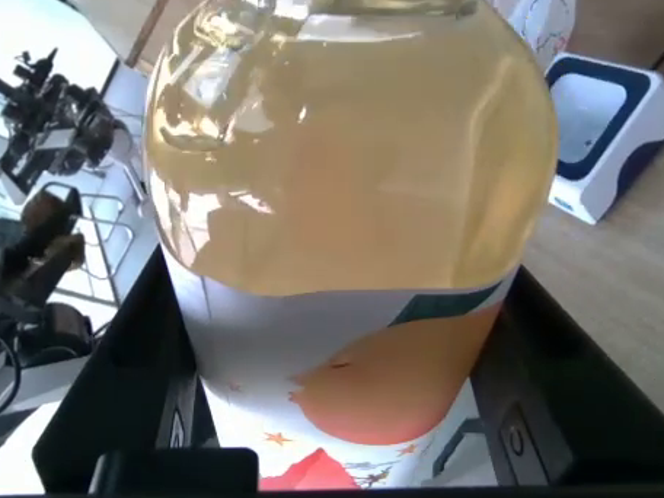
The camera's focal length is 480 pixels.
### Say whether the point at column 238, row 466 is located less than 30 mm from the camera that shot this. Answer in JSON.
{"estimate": false}

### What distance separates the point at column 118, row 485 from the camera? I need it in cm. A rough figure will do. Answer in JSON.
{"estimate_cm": 6}

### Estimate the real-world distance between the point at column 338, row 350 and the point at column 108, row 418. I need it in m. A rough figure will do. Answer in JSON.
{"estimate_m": 0.04}

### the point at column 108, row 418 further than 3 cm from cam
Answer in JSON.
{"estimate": true}

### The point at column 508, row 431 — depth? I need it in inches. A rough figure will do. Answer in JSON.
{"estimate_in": 4}

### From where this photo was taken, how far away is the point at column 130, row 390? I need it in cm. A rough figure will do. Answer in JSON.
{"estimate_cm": 7}

